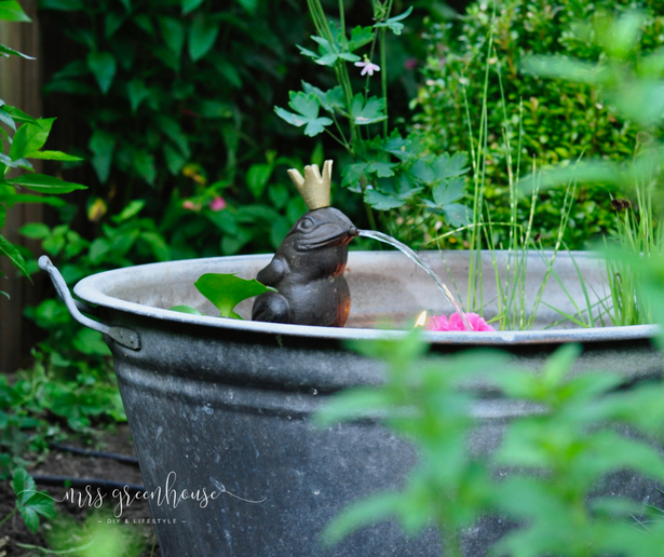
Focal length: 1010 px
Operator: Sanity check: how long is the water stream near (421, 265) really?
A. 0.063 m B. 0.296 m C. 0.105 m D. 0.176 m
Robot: D. 0.176 m
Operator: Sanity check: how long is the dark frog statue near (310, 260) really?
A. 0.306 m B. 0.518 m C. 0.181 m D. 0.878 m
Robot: C. 0.181 m
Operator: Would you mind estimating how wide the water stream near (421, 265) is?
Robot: 0.007 m
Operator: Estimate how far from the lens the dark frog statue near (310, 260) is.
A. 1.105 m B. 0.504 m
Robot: A. 1.105 m
